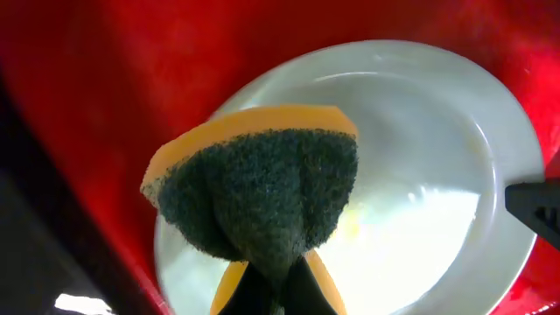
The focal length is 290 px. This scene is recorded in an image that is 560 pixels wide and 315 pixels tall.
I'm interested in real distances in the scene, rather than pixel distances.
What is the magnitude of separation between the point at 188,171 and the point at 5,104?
101 millimetres

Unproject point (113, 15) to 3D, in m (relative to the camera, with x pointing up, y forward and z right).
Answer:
(0.056, 0.110, -0.066)

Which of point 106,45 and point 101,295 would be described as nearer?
point 106,45

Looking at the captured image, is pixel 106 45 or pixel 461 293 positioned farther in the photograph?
pixel 461 293

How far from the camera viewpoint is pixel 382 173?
14.7 cm

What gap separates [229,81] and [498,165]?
146mm

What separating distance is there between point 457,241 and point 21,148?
0.748 ft

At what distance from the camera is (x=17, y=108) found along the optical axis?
116 millimetres

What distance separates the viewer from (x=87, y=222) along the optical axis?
0.442ft

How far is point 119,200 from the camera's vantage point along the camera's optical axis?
0.133 metres

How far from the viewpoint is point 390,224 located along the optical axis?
0.158 metres

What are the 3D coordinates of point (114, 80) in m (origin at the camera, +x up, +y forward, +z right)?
(0.032, 0.118, -0.070)

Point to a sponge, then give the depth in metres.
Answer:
(263, 187), 0.072 metres

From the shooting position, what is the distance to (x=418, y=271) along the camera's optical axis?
0.172 meters

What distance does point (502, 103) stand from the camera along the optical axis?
134 millimetres

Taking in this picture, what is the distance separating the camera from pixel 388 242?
0.162 m

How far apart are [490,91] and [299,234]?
4.71 inches
